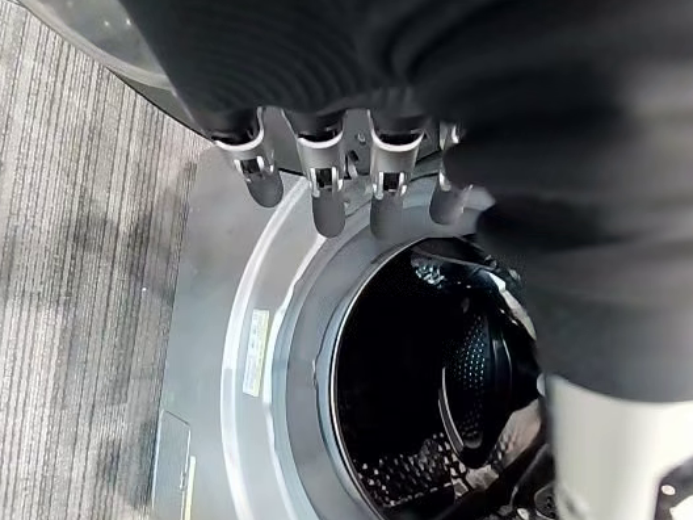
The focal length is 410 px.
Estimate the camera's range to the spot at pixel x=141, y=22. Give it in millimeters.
73
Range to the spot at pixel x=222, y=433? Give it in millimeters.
432
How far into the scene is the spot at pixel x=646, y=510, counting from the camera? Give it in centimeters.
6.7
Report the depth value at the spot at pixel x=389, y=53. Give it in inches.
2.6
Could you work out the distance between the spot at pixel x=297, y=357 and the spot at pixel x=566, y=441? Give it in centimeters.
34.5
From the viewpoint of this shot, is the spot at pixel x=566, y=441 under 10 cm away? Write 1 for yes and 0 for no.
1
